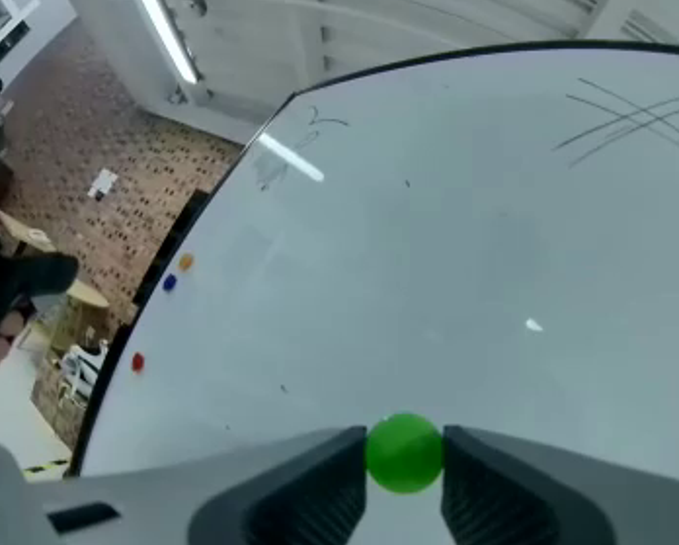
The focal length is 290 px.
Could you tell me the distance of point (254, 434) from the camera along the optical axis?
227mm

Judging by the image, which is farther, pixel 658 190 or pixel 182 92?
pixel 182 92

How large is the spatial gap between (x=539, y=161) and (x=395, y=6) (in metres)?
1.673

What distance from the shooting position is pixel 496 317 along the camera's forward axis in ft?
0.525

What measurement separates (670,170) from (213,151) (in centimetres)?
305.4

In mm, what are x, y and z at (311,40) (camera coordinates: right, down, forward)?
(-240, -1437, 1606)

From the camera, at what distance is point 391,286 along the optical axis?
21.6cm

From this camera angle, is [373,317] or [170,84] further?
[170,84]

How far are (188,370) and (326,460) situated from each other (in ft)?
0.970

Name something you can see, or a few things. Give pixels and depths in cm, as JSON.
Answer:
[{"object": "green round magnet", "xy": [406, 454], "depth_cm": 10.0}]

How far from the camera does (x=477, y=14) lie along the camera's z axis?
1043mm

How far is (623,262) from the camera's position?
0.411 ft

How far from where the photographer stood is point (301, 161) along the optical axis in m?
0.400

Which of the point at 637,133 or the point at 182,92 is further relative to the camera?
the point at 182,92

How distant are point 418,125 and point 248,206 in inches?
10.09

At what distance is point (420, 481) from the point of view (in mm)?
97

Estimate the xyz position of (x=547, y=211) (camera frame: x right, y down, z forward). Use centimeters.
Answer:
(14.2, -4.4, 16.9)

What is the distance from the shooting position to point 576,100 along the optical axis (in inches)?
7.67
